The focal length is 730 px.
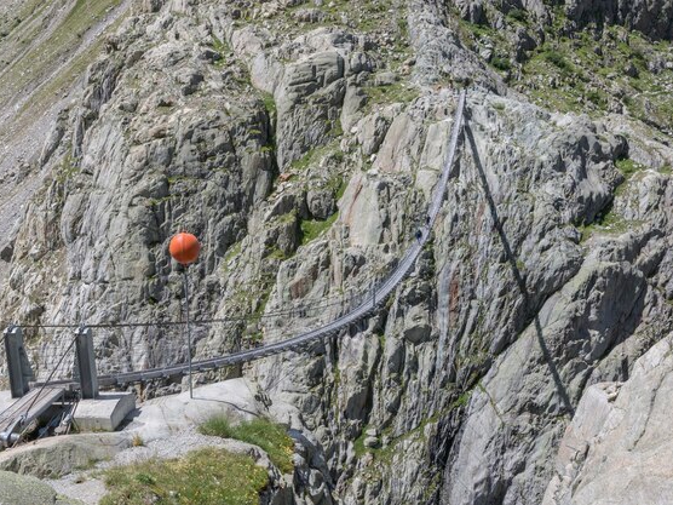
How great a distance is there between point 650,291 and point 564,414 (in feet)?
16.9

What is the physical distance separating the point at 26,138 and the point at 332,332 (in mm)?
41545

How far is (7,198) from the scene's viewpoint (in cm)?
4857

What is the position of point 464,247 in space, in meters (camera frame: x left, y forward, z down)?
(-4.46, 25.54, -0.17)

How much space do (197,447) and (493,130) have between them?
58.2ft

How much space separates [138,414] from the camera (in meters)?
13.6

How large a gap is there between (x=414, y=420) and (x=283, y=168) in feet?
38.0

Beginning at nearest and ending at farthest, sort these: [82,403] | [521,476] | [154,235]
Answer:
[82,403]
[521,476]
[154,235]

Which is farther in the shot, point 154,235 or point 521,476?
point 154,235

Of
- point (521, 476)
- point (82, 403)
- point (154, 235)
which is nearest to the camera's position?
point (82, 403)

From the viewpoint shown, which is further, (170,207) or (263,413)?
(170,207)

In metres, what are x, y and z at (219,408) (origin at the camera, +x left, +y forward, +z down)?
(2.20, 13.92, 2.95)

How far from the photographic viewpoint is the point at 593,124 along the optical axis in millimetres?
27780

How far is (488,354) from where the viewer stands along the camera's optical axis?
986 inches

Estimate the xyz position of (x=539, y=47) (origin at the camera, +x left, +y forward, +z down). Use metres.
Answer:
(-10.08, 36.31, -10.17)

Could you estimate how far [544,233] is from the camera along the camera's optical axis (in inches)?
984

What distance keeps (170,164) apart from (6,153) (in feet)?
105

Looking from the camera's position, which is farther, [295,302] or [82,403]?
[295,302]

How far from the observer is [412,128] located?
27.3 metres

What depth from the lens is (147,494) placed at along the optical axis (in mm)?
10628

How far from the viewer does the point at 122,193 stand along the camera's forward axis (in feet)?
97.6

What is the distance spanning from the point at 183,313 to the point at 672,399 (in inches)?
800

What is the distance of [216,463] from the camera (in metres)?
11.9
